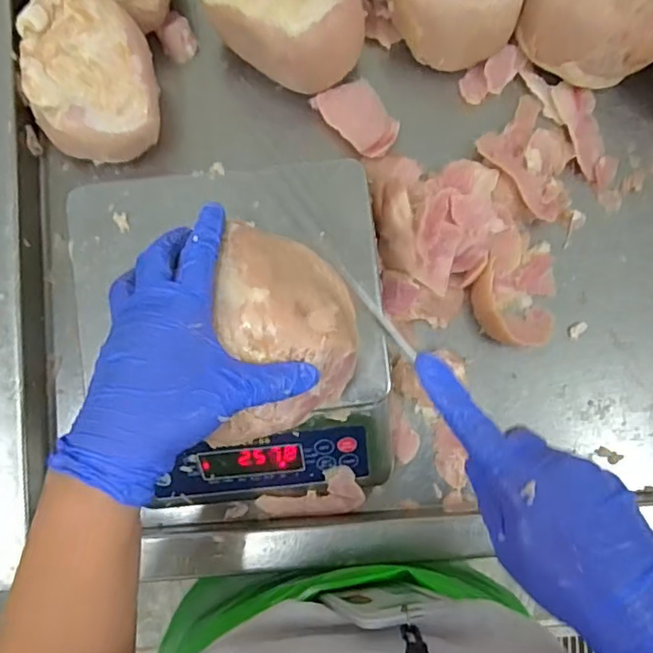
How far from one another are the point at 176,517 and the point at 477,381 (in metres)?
0.305

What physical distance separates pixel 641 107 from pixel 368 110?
0.282 metres

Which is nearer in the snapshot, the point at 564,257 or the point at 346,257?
the point at 346,257

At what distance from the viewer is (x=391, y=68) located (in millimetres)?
611

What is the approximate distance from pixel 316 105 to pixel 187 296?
30.7cm

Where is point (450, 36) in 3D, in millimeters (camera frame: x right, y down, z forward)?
(115, -257, 551)

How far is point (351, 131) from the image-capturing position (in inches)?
22.50

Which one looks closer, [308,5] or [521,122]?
[308,5]

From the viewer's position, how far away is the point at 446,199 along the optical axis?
0.521 m

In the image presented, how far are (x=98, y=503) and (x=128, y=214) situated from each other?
0.786ft

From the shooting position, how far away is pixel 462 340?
550mm

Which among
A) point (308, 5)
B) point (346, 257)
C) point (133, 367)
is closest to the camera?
point (133, 367)

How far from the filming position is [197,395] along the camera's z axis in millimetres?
316

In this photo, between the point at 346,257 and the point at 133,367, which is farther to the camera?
the point at 346,257

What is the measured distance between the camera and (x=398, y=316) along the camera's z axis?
0.539 metres

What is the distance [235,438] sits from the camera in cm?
38.2

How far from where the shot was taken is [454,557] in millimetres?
462

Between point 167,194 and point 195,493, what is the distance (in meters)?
0.243

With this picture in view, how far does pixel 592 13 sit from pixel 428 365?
382 millimetres

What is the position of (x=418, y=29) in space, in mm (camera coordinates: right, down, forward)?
(86, -266, 559)

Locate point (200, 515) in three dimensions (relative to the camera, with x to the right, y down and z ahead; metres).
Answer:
(-0.112, 0.173, 0.521)

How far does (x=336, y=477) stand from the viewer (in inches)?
19.29

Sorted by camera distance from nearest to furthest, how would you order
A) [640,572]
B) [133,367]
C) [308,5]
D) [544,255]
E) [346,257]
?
[640,572] < [133,367] < [346,257] < [308,5] < [544,255]
